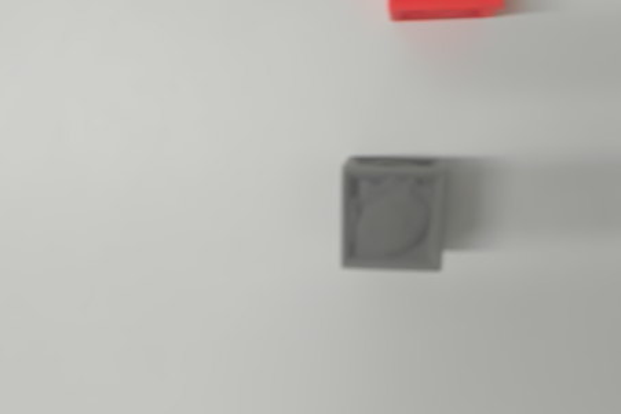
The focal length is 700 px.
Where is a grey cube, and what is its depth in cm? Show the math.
Location: (394, 195)
Opposite edges: (343, 211), (444, 214)
Size in pixels = sqrt((444 - 343)**2 + (214 - 211)**2) = 101 px
True size ~ 5.2 cm
Distance from the camera = focal length * true size / size in pixels = 700 * 5.2 / 101 = 36.0 cm
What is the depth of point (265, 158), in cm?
40.1
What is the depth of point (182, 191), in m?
0.407
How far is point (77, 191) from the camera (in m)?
0.408
